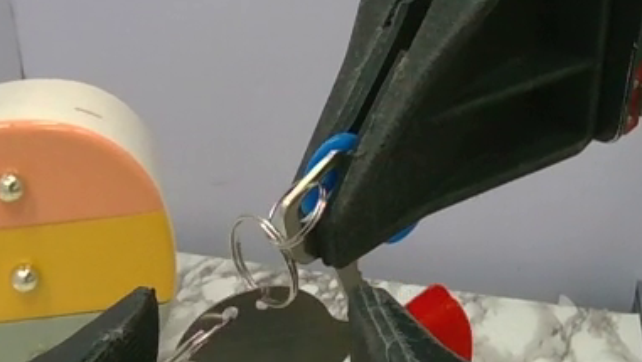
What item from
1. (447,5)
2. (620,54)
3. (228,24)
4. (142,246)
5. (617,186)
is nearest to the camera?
(447,5)

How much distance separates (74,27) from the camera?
872mm

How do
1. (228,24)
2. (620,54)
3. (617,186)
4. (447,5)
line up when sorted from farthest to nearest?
(228,24)
(617,186)
(620,54)
(447,5)

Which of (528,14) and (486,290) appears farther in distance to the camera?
(486,290)

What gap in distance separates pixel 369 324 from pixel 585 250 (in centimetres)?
72.4

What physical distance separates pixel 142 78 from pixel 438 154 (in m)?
0.748

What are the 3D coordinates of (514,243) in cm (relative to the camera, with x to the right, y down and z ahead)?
(21.1, 6.9, 80.7)

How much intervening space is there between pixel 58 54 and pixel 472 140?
813mm

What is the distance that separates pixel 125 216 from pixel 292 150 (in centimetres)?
32.1

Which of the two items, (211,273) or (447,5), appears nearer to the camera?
(447,5)

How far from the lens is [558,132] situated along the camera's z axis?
190 millimetres

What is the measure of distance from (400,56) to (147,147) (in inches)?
19.35

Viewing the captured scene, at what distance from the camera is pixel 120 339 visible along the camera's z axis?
4.26 inches

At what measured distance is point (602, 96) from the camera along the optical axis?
0.185 metres

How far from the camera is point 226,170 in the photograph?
88.2cm

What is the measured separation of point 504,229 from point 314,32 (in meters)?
0.297

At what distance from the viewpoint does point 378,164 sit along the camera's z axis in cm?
15.7

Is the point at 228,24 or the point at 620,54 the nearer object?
the point at 620,54

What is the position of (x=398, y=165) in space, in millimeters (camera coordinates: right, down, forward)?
(17, -3, 162)

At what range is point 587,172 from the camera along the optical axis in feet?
2.489

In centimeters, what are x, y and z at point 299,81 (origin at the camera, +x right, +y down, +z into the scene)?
(-2.5, -11.0, 81.6)

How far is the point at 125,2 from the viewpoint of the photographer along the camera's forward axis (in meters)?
0.842

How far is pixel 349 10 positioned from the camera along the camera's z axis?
0.773m
